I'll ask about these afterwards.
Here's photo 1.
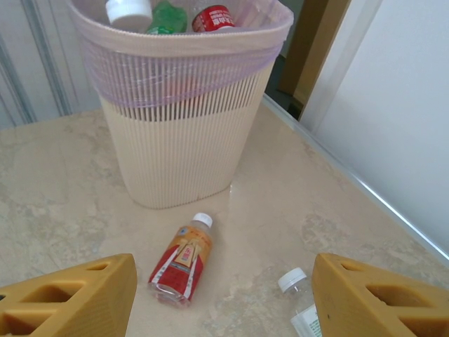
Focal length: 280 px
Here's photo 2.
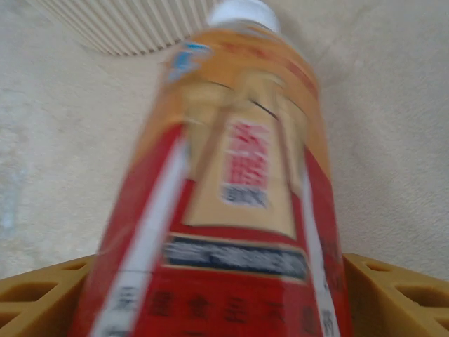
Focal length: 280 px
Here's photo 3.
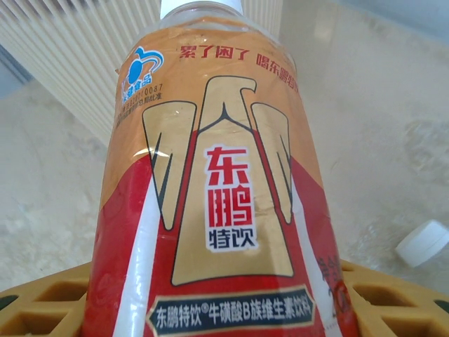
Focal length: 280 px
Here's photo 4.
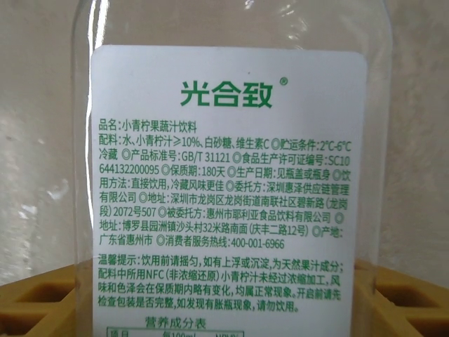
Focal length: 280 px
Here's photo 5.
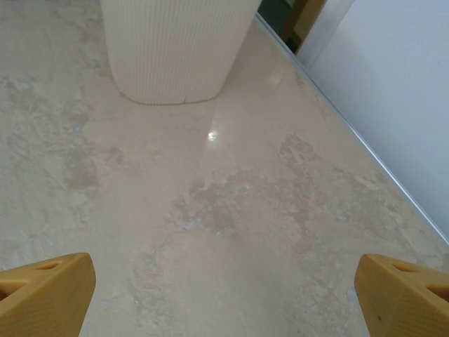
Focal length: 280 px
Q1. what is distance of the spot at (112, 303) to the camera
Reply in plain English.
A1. The spot at (112, 303) sits 307 millimetres from the camera.

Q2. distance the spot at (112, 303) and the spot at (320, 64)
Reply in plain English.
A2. The spot at (320, 64) lies at a distance from the spot at (112, 303) of about 698 millimetres.

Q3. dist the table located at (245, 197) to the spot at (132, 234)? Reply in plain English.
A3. Straight-line distance, the table located at (245, 197) to the spot at (132, 234): 173 millimetres.

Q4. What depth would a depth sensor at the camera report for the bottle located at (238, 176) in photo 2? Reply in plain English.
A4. The bottle located at (238, 176) in photo 2 lies at roughly 64 millimetres from the camera.

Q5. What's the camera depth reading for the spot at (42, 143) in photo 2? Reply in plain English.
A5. The range from the camera to the spot at (42, 143) in photo 2 is 142 millimetres.

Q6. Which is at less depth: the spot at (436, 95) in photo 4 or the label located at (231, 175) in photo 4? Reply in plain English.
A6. When the spot at (436, 95) in photo 4 and the label located at (231, 175) in photo 4 are compared by distance to the camera, the closer is the label located at (231, 175) in photo 4.

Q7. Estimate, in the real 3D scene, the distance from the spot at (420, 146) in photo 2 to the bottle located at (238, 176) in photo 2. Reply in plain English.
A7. In the real scene, the spot at (420, 146) in photo 2 and the bottle located at (238, 176) in photo 2 are separated by 94 millimetres, point to point.

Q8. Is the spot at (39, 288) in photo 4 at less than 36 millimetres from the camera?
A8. nope

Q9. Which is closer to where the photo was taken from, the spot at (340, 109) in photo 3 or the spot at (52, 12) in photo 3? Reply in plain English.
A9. Looking at the spot at (340, 109) in photo 3 and the spot at (52, 12) in photo 3, the camera sits closer to the spot at (52, 12) in photo 3.

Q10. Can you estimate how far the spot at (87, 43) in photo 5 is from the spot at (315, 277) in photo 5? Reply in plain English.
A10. A straight line from the spot at (315, 277) in photo 5 to the spot at (87, 43) in photo 5 would be 562 millimetres long.

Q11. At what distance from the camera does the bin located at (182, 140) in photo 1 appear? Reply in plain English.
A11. The bin located at (182, 140) in photo 1 has a depth from the camera of 351 millimetres.

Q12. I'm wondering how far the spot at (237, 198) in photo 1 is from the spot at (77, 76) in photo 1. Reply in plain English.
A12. The distance from the spot at (77, 76) in photo 1 to the spot at (237, 198) in photo 1 is 459 millimetres.

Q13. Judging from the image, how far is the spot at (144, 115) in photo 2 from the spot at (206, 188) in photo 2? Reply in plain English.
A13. The direct distance between the spot at (144, 115) in photo 2 and the spot at (206, 188) in photo 2 works out to 86 millimetres.

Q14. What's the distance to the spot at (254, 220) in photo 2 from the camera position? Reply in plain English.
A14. Measured from the camera, the spot at (254, 220) in photo 2 is 60 millimetres away.

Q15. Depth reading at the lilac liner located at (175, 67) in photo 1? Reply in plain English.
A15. Looking through the camera, the lilac liner located at (175, 67) in photo 1 is about 263 millimetres away.

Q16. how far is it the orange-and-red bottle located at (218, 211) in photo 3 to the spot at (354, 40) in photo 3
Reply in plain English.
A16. The orange-and-red bottle located at (218, 211) in photo 3 and the spot at (354, 40) in photo 3 are 431 millimetres apart.

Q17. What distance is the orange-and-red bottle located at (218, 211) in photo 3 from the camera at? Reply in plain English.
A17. The distance between the camera and the orange-and-red bottle located at (218, 211) in photo 3 comes out to 50 millimetres.

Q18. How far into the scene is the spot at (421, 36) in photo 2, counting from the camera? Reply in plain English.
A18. The camera is separated from the spot at (421, 36) in photo 2 by 123 millimetres.

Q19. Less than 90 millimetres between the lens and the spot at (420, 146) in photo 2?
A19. nope

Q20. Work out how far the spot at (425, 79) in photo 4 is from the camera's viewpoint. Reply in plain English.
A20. The distance from the camera to the spot at (425, 79) in photo 4 is 225 millimetres.

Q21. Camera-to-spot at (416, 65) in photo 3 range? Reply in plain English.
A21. From the lens, the spot at (416, 65) in photo 3 is about 352 millimetres away.

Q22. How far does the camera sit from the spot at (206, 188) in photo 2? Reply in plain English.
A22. The spot at (206, 188) in photo 2 has a depth from the camera of 63 millimetres.

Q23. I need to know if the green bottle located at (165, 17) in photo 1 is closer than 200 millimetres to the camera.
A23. nope

